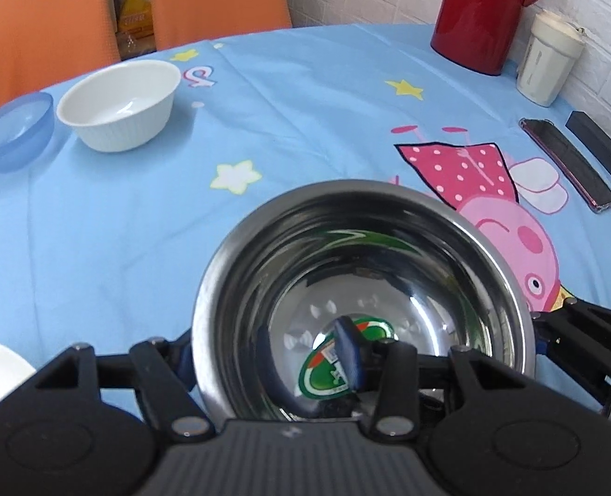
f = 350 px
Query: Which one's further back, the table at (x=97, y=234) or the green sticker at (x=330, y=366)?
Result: The farther one is the table.
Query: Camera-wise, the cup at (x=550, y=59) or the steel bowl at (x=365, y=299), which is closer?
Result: The steel bowl, by the look of it.
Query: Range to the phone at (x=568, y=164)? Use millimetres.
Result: Roughly 315 mm from the viewpoint.
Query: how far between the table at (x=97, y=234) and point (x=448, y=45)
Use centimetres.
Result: It's about 54.1 cm.
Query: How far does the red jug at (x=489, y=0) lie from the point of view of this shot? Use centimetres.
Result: Somewhere near 36.5 cm.
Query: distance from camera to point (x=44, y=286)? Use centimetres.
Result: About 18.0 cm from the camera.
